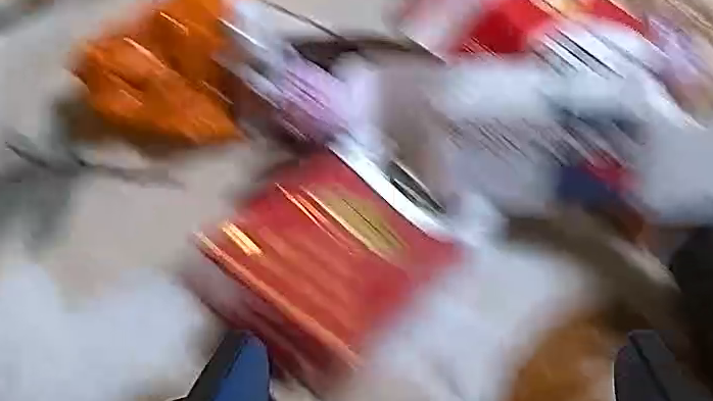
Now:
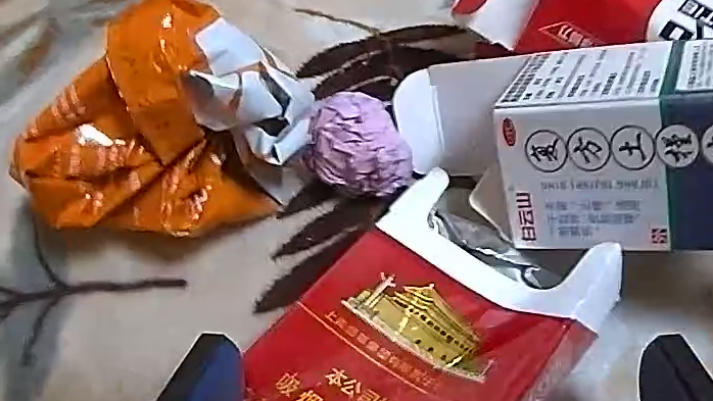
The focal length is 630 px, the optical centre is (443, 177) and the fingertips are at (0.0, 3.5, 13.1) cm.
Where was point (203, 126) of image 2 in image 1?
[220, 66]
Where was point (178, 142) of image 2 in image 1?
[197, 73]
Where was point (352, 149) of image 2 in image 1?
[316, 106]
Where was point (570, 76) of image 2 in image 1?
[482, 83]
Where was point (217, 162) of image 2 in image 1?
[220, 97]
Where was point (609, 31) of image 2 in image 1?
[509, 55]
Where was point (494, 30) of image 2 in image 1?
[427, 42]
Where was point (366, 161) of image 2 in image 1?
[324, 116]
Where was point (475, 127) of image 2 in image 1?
[408, 107]
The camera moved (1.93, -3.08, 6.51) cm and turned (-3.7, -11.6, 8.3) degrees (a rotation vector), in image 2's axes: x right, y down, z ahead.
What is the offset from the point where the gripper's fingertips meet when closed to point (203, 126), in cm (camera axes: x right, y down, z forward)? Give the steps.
Same point in image 1: (220, 66)
Lens distortion: small
With the camera's turn undone = (220, 66) rotated by (3.7, 11.6, -8.3) degrees = (338, 54)
Parallax in x = 338 - 203 = 135 px
Pixels from centre = 338 - 443 = -105 px
Depth = (focal length × move right - pixels from centre × move ahead) / parallax = (630 × 1.93 - (-105) × 6.51) / 135 = (1215.9 - (-683.55)) / 135 = 1899.45 / 135 = 14.1 cm
Right of the camera ≈ -5.7 cm
Down from the camera ≈ -1.2 cm
Offset = (right, down, depth) - fingertips = (-5.7, -1.2, 14.1) - (0.0, 3.5, 13.1) = (-5.7, -4.7, 1.0) cm
Would the fingertips close on that exact spot? no
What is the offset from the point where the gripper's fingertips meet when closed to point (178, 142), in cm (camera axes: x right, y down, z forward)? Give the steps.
Same point in image 1: (197, 73)
Lens distortion: noticeable, but triangulation still works here
With the camera's turn undone = (197, 73) rotated by (3.7, 11.6, -8.3) degrees = (318, 64)
Parallax in x = 318 - 178 = 140 px
Pixels from centre = 318 - 443 = -125 px
Depth = (focal length × move right - pixels from centre × move ahead) / parallax = (630 × 1.93 - (-125) × 6.51) / 140 = (1215.9 - (-813.75)) / 140 = 2029.65 / 140 = 14.5 cm
Right of the camera ≈ -6.5 cm
Down from the camera ≈ -0.9 cm
Offset = (right, down, depth) - fingertips = (-6.5, -0.9, 14.5) - (0.0, 3.5, 13.1) = (-6.5, -4.4, 1.4) cm
Would the fingertips close on that exact spot? no
